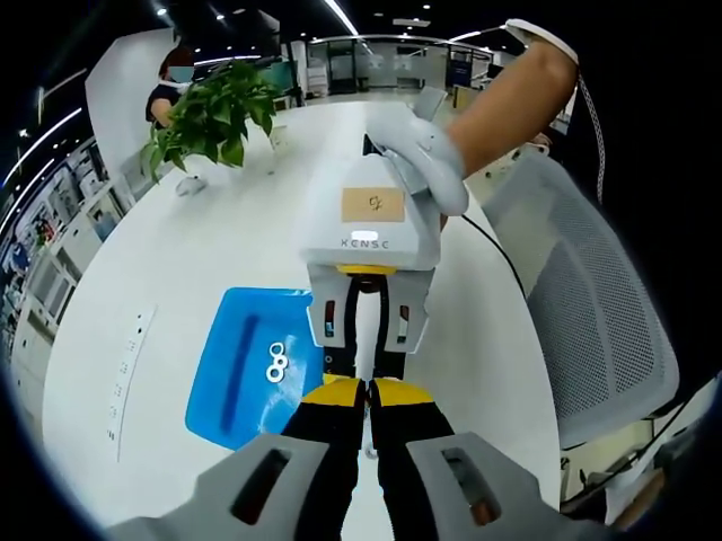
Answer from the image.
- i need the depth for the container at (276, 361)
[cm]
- Looks like 23.4 cm.
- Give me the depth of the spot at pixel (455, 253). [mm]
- Depth: 340 mm.
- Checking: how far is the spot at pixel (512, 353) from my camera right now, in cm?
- 23.0 cm.
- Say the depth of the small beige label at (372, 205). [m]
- The camera is 0.095 m from the small beige label at (372, 205).
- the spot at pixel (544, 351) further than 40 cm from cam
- No
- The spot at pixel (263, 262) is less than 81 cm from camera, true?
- Yes
